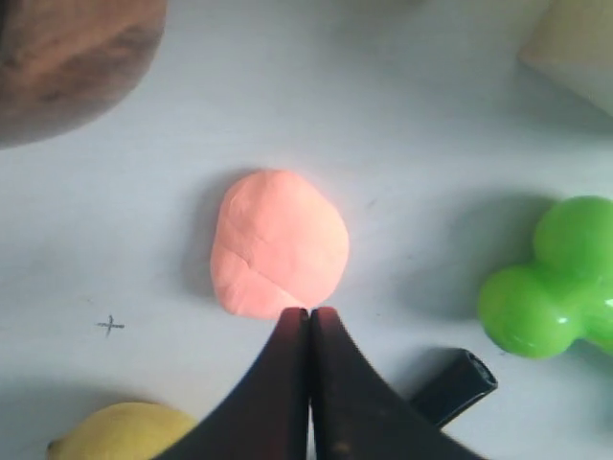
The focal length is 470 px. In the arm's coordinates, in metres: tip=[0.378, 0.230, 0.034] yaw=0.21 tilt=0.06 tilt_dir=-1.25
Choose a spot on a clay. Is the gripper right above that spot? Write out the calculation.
Clay: at (280, 256)
Going straight down, the gripper lands at: (307, 260)
Offset right in the image ≈ -0.009 m
Offset up in the image ≈ 0.001 m
Image right, in the arm's axes = (cos(yaw), sin(yaw)) = (cos(0.21), sin(0.21)) = (0.978, 0.208)
Image up, in the arm's axes = (-sin(yaw), cos(yaw)) = (-0.208, 0.978)
Move = offset right × image right + offset up × image up = -0.009 × (0.978, 0.208) + 0.001 × (-0.208, 0.978) = (-0.009, -0.001) m
Target = tip + move = (0.378, 0.230) + (-0.009, -0.001) = (0.369, 0.229) m
Length of the move = √((-0.009)² + (-0.001)²) = 0.009 m
Lined up (within 0.02 m)? 0.009 < 0.02, so yes
